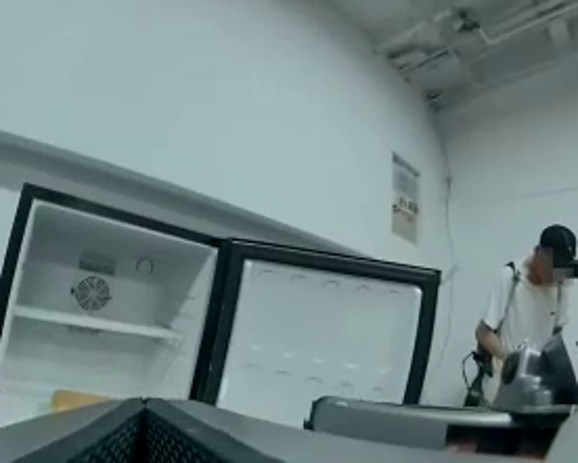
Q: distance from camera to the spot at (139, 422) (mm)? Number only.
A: 86
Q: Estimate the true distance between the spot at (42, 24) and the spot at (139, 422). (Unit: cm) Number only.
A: 132.2
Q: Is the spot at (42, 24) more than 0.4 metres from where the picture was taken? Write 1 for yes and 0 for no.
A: 1
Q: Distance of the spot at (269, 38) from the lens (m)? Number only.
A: 1.569
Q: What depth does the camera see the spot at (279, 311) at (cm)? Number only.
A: 60.7
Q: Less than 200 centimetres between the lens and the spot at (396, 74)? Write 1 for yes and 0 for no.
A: 0
